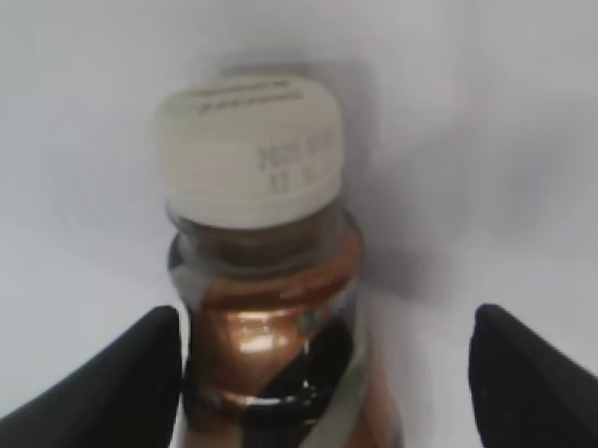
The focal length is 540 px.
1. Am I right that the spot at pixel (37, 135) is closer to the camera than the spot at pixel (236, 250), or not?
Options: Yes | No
No
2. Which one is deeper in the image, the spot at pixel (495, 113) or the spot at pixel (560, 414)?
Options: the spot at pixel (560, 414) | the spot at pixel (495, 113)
the spot at pixel (495, 113)
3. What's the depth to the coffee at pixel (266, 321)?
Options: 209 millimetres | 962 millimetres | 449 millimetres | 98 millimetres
98 millimetres
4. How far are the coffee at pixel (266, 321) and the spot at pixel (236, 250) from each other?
14 millimetres
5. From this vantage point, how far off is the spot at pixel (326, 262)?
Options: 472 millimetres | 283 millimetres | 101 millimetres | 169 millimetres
101 millimetres
